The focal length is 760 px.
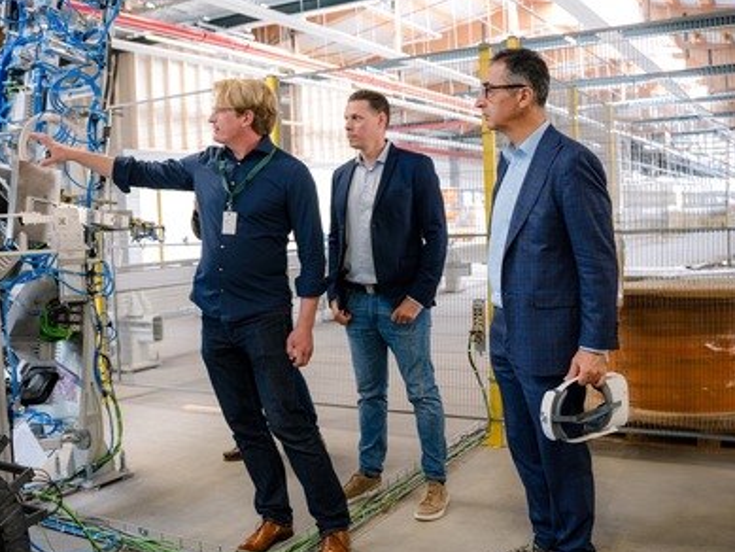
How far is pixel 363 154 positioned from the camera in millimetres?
3250

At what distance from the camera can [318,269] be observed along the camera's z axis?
100 inches

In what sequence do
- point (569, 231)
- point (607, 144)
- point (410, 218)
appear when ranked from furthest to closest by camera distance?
point (607, 144), point (410, 218), point (569, 231)

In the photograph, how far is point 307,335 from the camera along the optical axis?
2.51 meters

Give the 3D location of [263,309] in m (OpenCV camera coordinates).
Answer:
(-0.35, 0.11, 2.51)

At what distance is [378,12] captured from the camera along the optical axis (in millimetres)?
10667

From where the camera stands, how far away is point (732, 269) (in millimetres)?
4490

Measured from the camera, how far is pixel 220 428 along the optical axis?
4592mm

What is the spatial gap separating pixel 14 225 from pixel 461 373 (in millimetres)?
4240

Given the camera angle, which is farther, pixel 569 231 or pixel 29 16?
pixel 29 16

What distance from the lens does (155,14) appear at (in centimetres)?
738

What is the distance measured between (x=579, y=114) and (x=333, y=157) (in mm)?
3102

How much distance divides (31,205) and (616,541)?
2.48 m

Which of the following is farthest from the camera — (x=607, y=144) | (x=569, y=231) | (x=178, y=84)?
(x=178, y=84)

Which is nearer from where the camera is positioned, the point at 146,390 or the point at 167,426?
the point at 167,426

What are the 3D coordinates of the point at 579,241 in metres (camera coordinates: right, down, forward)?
(0.61, -0.10, 2.26)

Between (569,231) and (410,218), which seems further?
(410,218)

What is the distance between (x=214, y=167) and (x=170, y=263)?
416 centimetres

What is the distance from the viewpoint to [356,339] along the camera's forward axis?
10.8 feet

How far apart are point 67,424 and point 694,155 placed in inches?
131

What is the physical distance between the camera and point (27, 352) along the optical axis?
10.7 ft

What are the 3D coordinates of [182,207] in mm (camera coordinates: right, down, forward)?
(-2728, -1015, 10973)

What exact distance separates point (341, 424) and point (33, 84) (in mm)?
2687
